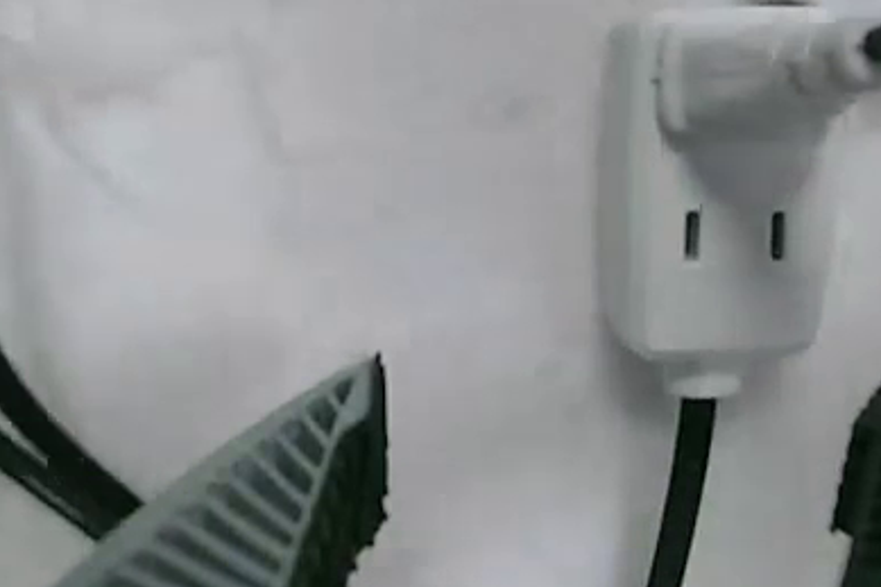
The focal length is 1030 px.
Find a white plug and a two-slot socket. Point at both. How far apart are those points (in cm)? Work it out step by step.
White plug: at (725, 100), depth ≈ 13.4 cm
Two-slot socket: at (696, 216), depth ≈ 14.3 cm
Gap in the image plane ≈ 1.5 cm
Depth gap = 14.3 − 13.4 = 0.9 cm
Total distance = √(gap in the image plane² + depth gap²) = √(1.5² + 0.9²) = 1.7 cm
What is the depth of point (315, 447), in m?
0.11
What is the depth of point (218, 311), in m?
0.16
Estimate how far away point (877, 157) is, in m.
0.15
